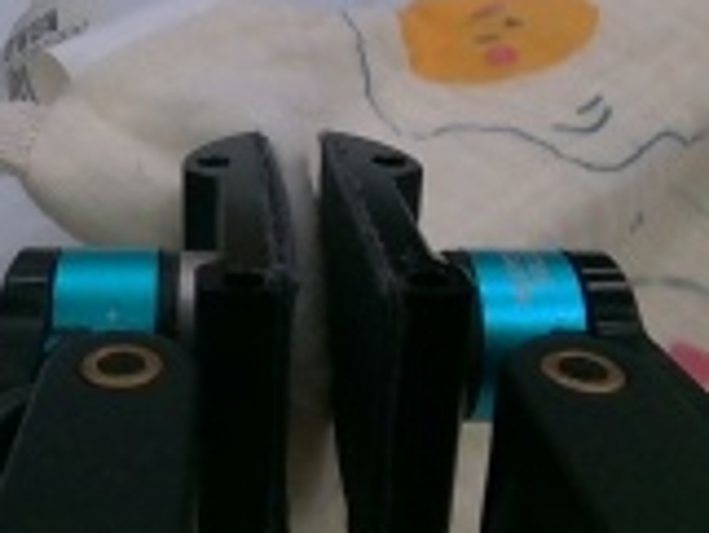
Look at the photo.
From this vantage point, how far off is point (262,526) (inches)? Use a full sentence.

In this image, the depth of point (262,526) is roughly 3.3 in.

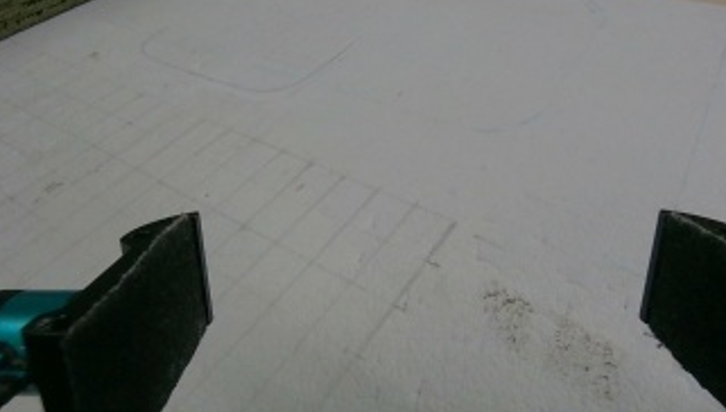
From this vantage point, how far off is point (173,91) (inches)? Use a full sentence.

In this image, the depth of point (173,91) is roughly 11.9 in.

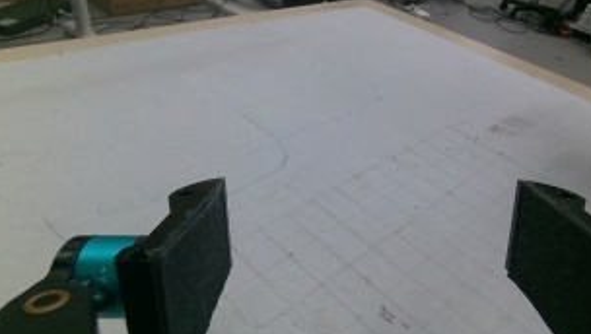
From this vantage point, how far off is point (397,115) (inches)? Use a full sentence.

In this image, the depth of point (397,115) is roughly 13.9 in.

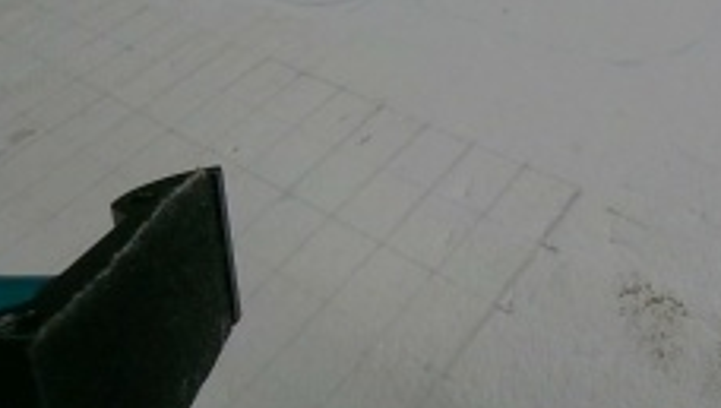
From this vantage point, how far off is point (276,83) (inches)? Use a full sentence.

In this image, the depth of point (276,83) is roughly 10.3 in.

